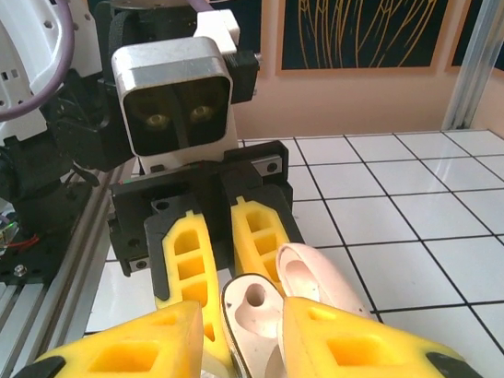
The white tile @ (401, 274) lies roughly 385 mm from the fingertips.
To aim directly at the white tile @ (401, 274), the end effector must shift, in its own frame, down.
